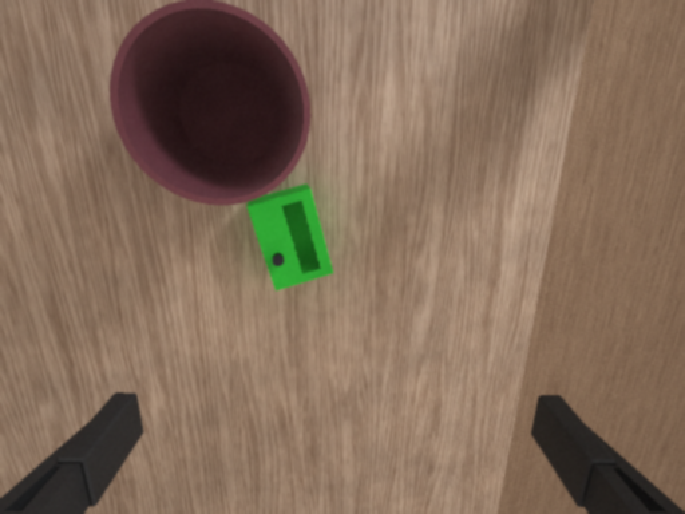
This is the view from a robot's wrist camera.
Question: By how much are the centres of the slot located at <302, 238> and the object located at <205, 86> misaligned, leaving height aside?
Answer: about 4 inches

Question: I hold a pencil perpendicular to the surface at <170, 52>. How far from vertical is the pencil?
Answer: about 85°

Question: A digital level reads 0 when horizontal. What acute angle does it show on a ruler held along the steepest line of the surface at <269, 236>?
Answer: about 0°

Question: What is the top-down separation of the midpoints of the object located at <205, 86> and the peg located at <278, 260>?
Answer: about 4 inches

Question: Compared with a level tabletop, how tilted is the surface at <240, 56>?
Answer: about 82°

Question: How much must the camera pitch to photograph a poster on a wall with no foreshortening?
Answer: about 68°

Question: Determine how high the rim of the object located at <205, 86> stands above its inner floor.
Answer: about 4 inches

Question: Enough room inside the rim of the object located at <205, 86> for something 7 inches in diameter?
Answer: no

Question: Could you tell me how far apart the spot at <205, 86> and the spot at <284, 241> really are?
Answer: about 5 inches

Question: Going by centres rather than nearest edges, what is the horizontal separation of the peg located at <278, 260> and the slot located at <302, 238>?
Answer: about 1 inch

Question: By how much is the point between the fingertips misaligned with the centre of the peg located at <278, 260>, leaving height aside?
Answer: about 1 inch

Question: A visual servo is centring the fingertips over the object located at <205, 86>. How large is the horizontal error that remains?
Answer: about 3 inches

